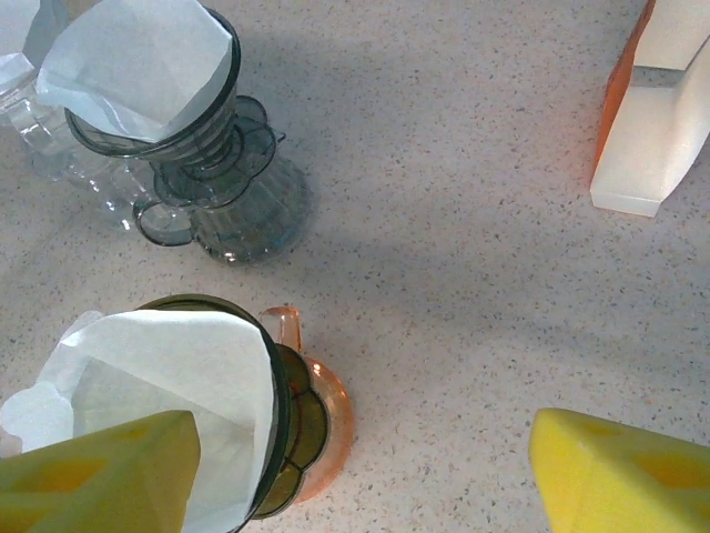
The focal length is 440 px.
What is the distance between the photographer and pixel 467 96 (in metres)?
0.407

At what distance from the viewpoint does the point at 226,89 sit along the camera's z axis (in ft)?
0.743

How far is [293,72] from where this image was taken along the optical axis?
1.491 feet

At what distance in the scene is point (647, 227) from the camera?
335 millimetres

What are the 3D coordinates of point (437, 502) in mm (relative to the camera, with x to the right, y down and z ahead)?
(55, 157, 293)

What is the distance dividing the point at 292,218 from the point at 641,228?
0.276m

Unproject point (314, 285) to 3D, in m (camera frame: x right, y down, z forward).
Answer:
(-0.035, 0.013, 0.365)

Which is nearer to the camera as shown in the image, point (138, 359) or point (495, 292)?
point (138, 359)

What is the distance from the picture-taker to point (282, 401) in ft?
0.541

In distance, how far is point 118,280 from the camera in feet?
1.313

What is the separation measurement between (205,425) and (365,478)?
134 mm

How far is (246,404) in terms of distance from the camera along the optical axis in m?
0.227

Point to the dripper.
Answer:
[291, 435]

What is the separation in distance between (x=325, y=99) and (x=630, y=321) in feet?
1.095

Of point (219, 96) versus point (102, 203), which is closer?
point (219, 96)

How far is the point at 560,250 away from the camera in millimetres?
340

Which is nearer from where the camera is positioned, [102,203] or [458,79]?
[102,203]

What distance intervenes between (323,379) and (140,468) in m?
0.254
